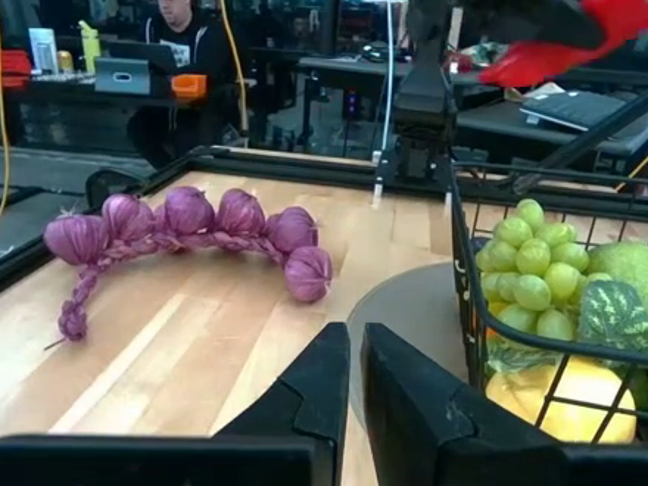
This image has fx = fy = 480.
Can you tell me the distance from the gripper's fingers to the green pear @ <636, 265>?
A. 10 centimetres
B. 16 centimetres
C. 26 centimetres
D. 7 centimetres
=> C
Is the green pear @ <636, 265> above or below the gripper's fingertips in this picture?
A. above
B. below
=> A
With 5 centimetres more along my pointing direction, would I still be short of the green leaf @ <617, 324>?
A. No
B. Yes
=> B
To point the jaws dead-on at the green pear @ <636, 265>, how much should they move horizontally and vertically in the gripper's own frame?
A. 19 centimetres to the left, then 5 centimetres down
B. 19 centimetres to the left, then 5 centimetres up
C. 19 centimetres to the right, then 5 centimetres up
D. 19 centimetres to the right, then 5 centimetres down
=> D
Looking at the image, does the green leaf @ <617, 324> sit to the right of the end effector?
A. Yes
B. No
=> A
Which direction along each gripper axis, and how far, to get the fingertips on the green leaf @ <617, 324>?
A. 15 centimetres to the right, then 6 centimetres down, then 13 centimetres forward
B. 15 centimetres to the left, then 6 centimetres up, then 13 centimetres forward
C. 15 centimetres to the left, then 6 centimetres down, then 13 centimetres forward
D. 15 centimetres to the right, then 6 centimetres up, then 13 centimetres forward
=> A
